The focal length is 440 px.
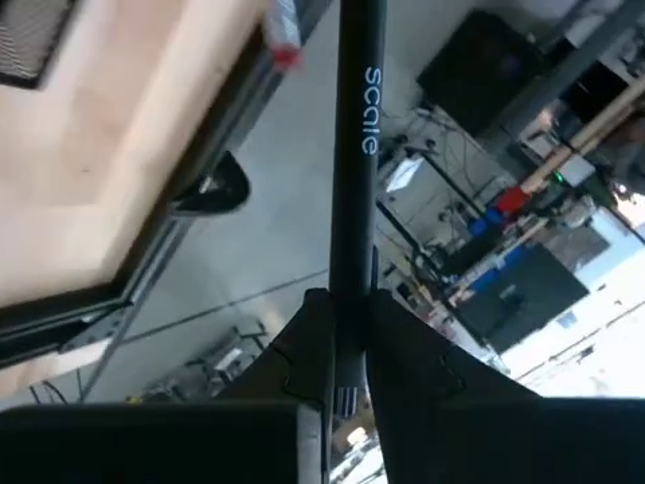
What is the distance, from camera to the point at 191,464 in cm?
3.6

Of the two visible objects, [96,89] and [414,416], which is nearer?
[414,416]

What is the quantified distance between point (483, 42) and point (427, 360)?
254.6 centimetres

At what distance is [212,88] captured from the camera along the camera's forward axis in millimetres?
313

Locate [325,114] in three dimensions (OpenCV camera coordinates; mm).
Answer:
(14, -591, 2030)

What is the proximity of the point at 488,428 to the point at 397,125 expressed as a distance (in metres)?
2.782

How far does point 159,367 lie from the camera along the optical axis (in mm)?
2665

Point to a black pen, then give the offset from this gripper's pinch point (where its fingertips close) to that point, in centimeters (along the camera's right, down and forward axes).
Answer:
(355, 160), offset (-0.2, -3.7, -1.3)

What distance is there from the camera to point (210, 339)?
2921 mm

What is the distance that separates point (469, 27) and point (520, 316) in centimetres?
178.1

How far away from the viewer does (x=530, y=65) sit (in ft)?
7.048

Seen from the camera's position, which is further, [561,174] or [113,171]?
[561,174]

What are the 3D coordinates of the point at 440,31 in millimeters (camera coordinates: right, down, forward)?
(593, -1064, 2203)

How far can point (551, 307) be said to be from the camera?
273.2 cm

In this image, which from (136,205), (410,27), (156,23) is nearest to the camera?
(156,23)

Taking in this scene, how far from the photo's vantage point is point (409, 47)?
212.6 centimetres

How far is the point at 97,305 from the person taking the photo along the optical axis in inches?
15.61

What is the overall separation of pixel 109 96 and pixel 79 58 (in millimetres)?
31
